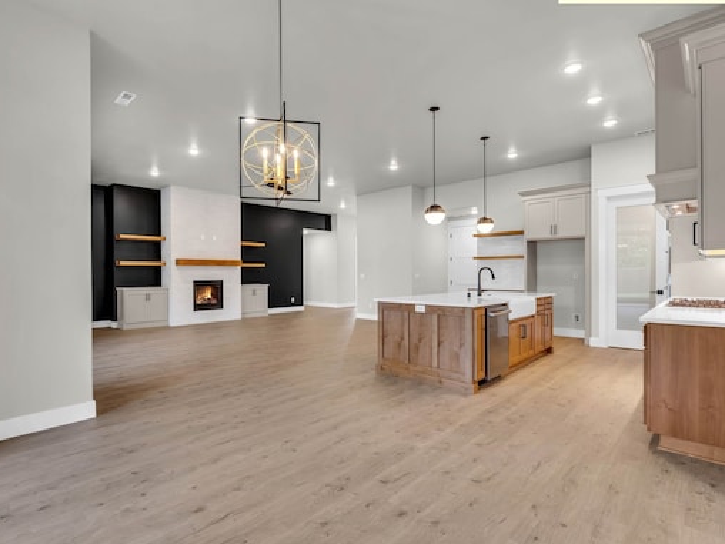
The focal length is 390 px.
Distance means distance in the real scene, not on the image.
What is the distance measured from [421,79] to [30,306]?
4.16m

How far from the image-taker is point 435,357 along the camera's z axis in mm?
4215

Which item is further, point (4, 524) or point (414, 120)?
point (414, 120)

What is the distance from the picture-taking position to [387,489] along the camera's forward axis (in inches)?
84.5

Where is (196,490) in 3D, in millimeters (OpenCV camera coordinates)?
(-919, 1200, 2048)

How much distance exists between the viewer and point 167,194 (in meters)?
8.83

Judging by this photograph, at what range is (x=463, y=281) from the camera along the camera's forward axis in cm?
901

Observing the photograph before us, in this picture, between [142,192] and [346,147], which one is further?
[142,192]

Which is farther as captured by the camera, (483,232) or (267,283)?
(267,283)

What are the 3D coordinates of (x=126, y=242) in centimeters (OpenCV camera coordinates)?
(-544, -68, 853)

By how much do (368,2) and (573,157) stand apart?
565cm

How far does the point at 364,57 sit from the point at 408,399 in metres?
3.25

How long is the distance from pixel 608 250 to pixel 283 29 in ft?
18.6

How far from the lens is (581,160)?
7.46m

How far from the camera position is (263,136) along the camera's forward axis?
591cm

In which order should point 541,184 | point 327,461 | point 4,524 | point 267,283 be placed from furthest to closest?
point 267,283, point 541,184, point 327,461, point 4,524

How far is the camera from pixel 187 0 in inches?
113

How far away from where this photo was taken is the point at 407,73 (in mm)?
4154

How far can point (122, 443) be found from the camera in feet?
8.50

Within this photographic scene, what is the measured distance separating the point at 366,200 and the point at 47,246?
767 cm

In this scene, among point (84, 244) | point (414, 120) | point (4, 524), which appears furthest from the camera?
point (414, 120)

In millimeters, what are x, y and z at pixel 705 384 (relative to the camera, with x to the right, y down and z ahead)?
(2136, 714, 2679)

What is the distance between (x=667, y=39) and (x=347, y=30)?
2.63 m
